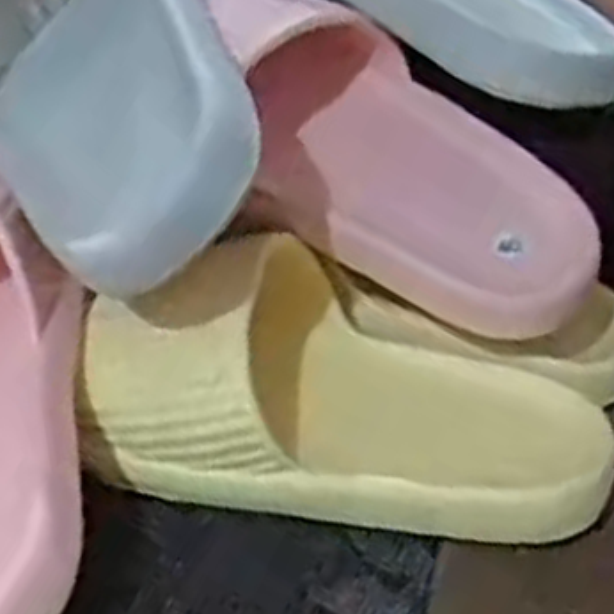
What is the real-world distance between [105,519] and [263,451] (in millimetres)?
60

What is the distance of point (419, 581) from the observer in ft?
1.515

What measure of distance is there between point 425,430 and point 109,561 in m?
0.128

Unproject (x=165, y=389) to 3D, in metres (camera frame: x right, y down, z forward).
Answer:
(-0.052, 0.030, 0.480)

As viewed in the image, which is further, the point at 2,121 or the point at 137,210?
the point at 2,121

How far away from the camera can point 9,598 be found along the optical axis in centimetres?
41.8

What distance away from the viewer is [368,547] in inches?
18.50

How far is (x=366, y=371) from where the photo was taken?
19.82 inches

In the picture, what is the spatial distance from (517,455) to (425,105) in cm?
16.2

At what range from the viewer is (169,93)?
1.497 feet

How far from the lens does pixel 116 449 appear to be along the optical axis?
0.483m

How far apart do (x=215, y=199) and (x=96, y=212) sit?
0.157 ft

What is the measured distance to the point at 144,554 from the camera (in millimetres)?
460

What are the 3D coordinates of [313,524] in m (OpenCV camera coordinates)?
(0.003, 0.080, 0.476)

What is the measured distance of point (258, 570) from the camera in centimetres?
46.1

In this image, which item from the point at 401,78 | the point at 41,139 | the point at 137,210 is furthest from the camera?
the point at 401,78

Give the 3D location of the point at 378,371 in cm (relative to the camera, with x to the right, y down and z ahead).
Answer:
(2.9, 2.5, 50.5)

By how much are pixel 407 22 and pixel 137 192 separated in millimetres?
140

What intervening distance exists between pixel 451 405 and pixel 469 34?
14.5 cm

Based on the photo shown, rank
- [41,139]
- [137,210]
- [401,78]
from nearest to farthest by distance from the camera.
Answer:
[137,210] → [41,139] → [401,78]

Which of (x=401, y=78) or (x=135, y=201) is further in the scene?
(x=401, y=78)

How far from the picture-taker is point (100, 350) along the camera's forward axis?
498 millimetres
